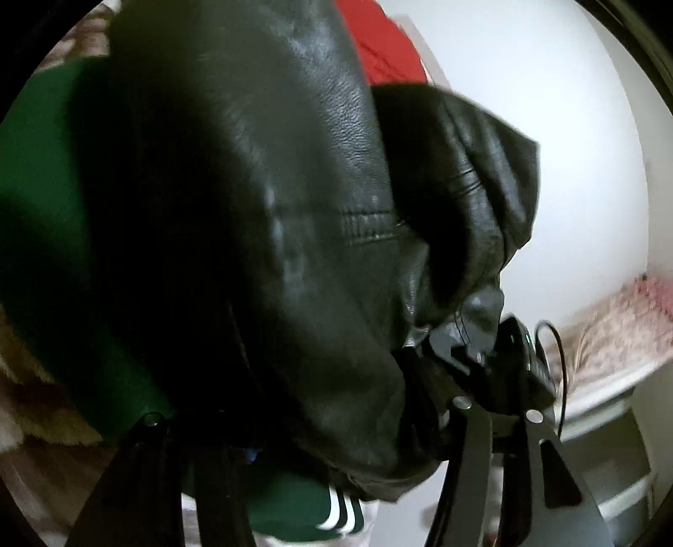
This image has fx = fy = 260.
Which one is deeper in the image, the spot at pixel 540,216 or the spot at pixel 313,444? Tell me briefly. It's the spot at pixel 540,216.
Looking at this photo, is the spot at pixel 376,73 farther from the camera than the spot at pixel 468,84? no
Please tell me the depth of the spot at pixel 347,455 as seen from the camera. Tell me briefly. Approximately 0.075m.
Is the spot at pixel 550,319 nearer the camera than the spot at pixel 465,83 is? no
